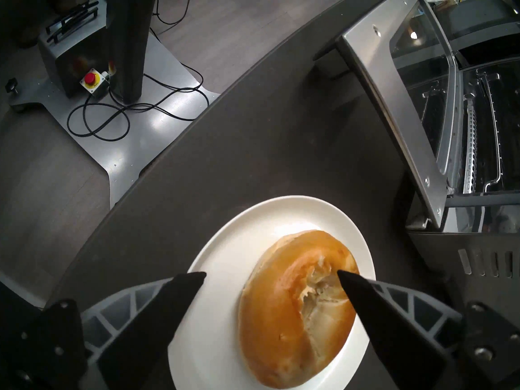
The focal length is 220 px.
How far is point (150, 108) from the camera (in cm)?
79.8
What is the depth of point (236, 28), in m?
1.100
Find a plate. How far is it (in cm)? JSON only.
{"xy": [223, 310], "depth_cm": 13.6}
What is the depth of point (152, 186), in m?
0.123
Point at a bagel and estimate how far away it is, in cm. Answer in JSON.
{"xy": [283, 326], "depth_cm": 11.7}
